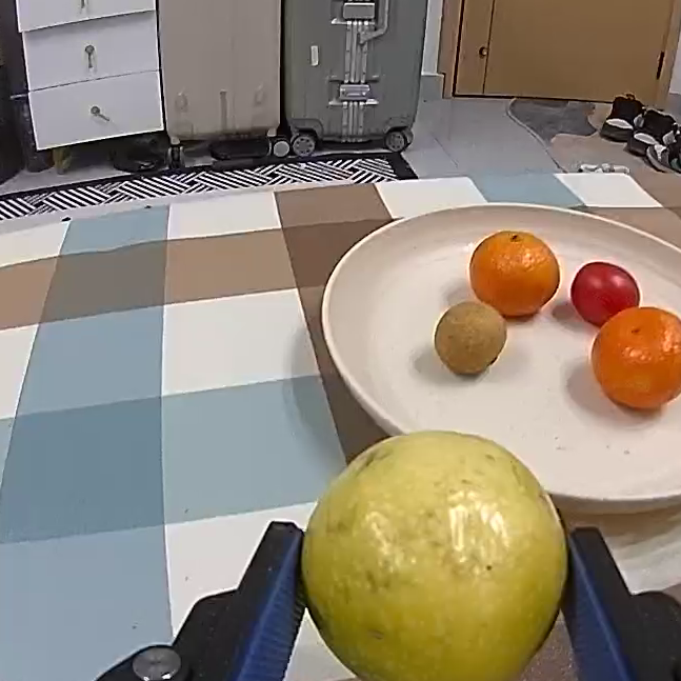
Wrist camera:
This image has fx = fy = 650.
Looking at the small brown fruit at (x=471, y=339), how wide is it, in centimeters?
2.7 centimeters
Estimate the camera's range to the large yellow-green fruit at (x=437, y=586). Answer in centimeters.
9.4 centimeters
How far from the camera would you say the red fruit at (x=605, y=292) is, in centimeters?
28.4 centimeters
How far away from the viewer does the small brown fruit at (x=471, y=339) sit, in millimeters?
250 millimeters
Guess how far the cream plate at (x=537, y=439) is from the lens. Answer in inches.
9.4 inches
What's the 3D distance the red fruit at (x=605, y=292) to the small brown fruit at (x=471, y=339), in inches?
3.0 inches
